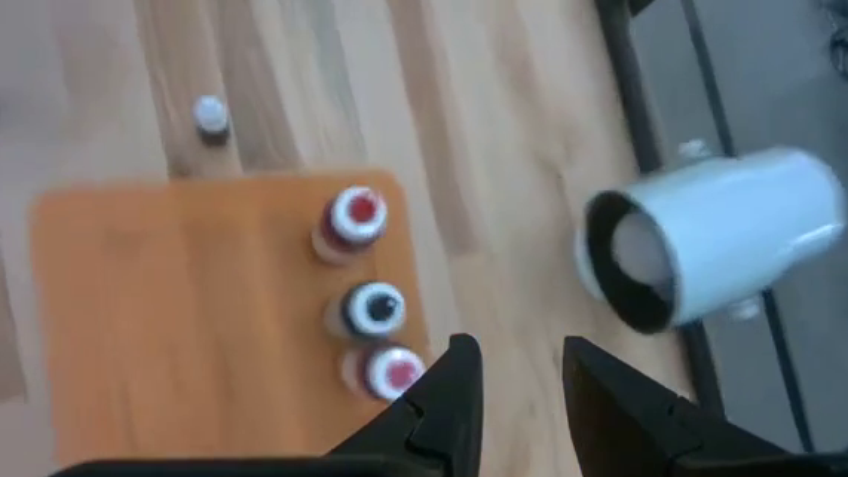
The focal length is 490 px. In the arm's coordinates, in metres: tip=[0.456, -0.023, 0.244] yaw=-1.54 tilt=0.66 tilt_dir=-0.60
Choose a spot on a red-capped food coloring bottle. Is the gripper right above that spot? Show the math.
Red-capped food coloring bottle: at (351, 228)
Spot straight below the gripper: (356, 349)
Error right in the image ≈ -0.012 m
Error up in the image ≈ 0.064 m
Image right, in the arm's axes = (cos(yaw), sin(yaw)) = (cos(-1.54), sin(-1.54)) = (0.031, -1.000)
Image up, in the arm's axes = (-sin(yaw), cos(yaw)) = (1.000, 0.031)
Move = error right * image right + error up * image up = -0.012 * (0.031, -1.000) + 0.064 * (1.000, 0.031) = (0.064, 0.014) m
Target = tip + move = (0.456, -0.023) + (0.064, 0.014) = (0.520, -0.009) m
Distance to move = sqrt(0.064^2 + 0.014^2) = 0.066 m
Lined up (within 0.02 m)? 0.066 >= 0.02, so no
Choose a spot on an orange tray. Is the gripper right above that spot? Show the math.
Orange tray: at (186, 283)
Spot straight below the gripper: (356, 349)
Error right in the image ≈ -0.098 m
Error up in the image ≈ 0.041 m
Image right, in the arm's axes = (cos(yaw), sin(yaw)) = (cos(-1.54), sin(-1.54)) = (0.031, -1.000)
Image up, in the arm's axes = (-sin(yaw), cos(yaw)) = (1.000, 0.031)
Move = error right * image right + error up * image up = -0.098 * (0.031, -1.000) + 0.041 * (1.000, 0.031) = (0.038, 0.099) m
Target = tip + move = (0.456, -0.023) + (0.038, 0.099) = (0.494, 0.076) m
Distance to move = sqrt(0.038^2 + 0.099^2) = 0.106 m
Lined up (within 0.02 m)? 0.106 >= 0.02, so no
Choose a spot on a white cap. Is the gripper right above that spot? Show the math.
White cap: at (394, 366)
Spot straight below the gripper: (356, 349)
Error right in the image ≈ 0.013 m
Error up in the image ≈ -0.008 m
Image right, in the arm's axes = (cos(yaw), sin(yaw)) = (cos(-1.54), sin(-1.54)) = (0.031, -1.000)
Image up, in the arm's axes = (-sin(yaw), cos(yaw)) = (1.000, 0.031)
Move = error right * image right + error up * image up = 0.013 * (0.031, -1.000) + (-0.008) * (1.000, 0.031) = (-0.008, -0.013) m
Target = tip + move = (0.456, -0.023) + (-0.008, -0.013) = (0.448, -0.036) m
Distance to move = sqrt((-0.008)^2 + (-0.013)^2) = 0.015 m
Lined up (within 0.02 m)? 0.015 < 0.02, so yes
